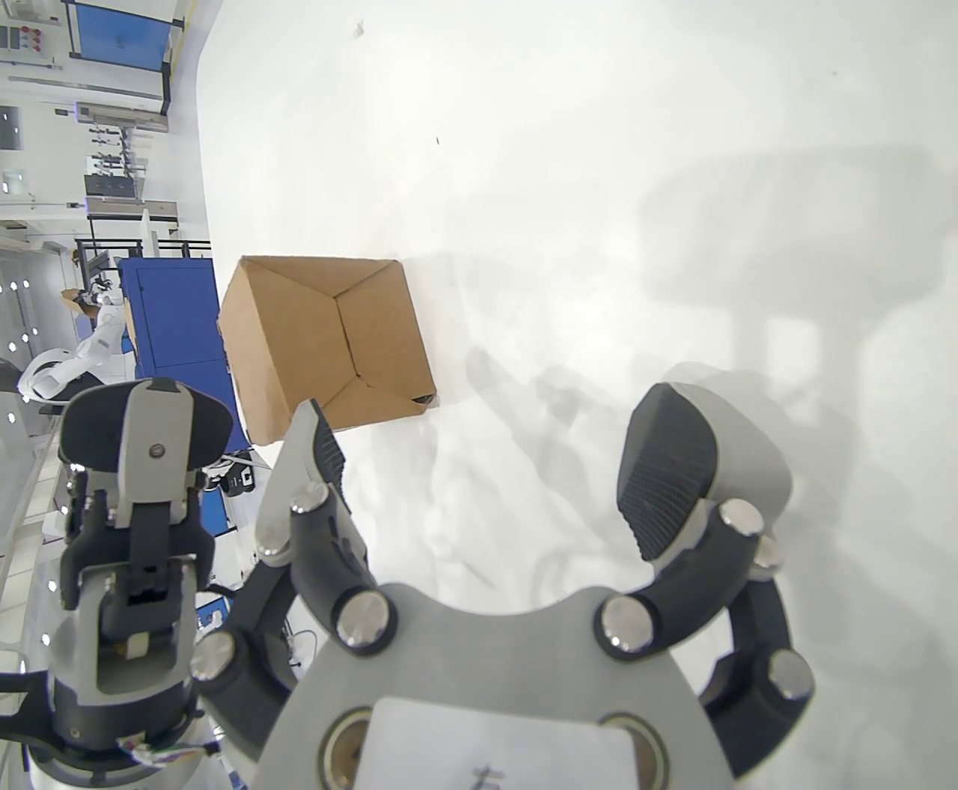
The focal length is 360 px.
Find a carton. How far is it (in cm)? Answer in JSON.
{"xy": [331, 345], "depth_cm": 17.4}
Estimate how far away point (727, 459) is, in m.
0.07
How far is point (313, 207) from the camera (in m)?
0.28
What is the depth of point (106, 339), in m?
1.53
